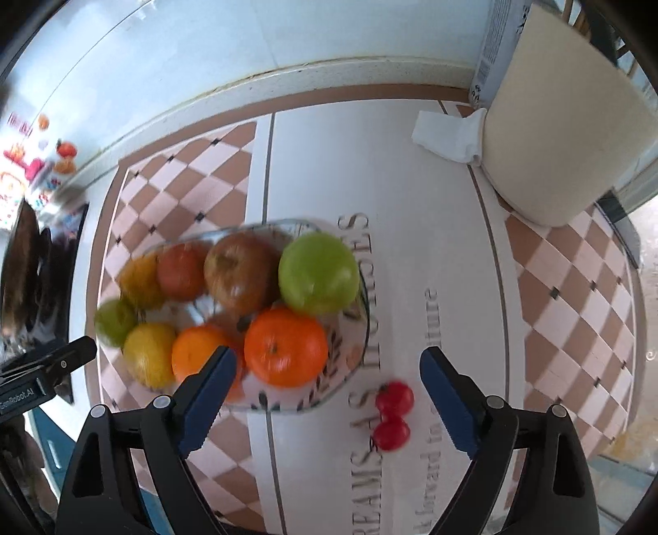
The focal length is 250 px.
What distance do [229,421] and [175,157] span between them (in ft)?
1.170

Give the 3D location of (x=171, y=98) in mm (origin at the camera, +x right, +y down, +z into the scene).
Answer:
(-233, -270, 253)

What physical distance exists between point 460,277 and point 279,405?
0.619 feet

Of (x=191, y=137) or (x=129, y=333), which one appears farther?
(x=191, y=137)

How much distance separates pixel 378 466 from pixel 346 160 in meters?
0.302

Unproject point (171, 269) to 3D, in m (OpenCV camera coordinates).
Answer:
(-0.130, -0.008, 0.183)

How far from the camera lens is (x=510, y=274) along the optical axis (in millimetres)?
199

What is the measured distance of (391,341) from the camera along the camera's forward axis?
204 millimetres

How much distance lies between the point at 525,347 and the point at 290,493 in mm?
269

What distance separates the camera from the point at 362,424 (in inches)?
7.54

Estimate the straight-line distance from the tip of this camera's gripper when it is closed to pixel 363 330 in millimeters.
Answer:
58

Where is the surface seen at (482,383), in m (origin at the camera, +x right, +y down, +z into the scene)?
(0.139, 0.093, 0.183)

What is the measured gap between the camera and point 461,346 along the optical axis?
0.636ft

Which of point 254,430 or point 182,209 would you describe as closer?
point 254,430

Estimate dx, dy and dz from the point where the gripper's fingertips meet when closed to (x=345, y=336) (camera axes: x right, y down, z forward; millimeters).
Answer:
(13, 8, 65)

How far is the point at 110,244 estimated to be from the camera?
28.3cm

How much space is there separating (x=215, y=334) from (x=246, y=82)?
31.8cm

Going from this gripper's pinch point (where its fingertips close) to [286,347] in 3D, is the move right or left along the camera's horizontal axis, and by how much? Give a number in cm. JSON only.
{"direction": "left", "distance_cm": 2.8}

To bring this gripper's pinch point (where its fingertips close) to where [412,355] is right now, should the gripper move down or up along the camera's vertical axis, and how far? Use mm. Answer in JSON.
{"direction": "down", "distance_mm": 27}

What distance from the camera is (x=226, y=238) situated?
0.177 m

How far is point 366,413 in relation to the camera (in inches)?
7.62

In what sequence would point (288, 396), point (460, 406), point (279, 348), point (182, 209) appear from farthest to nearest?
point (182, 209), point (288, 396), point (279, 348), point (460, 406)

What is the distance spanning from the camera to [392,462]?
179 millimetres

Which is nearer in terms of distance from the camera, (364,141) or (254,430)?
(254,430)

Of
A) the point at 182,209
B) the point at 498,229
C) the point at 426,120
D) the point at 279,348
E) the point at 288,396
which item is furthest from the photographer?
the point at 182,209

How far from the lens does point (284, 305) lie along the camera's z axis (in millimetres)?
182

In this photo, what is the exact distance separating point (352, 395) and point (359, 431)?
35 millimetres
